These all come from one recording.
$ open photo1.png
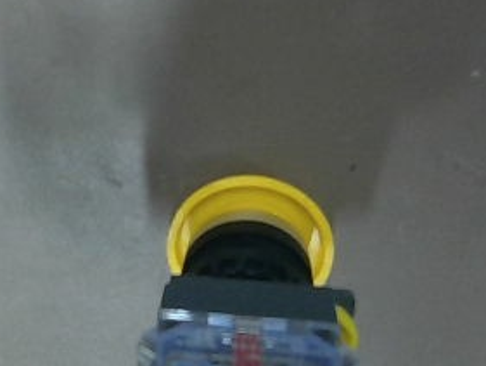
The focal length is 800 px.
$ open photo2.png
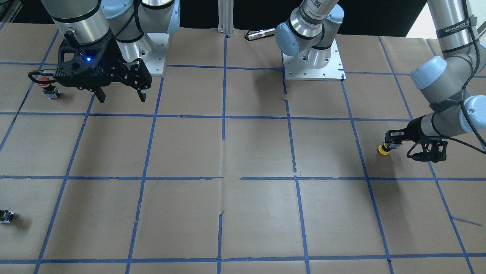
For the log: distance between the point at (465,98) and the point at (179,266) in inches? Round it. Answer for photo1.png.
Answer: 3 inches
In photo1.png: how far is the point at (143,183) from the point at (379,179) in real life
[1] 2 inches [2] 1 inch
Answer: 1
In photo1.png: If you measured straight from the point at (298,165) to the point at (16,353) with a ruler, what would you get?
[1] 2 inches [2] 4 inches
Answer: 2
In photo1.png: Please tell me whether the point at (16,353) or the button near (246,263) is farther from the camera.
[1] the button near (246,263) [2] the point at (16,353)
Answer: 2
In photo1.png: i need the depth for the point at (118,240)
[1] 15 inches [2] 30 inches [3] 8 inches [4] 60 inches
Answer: 3
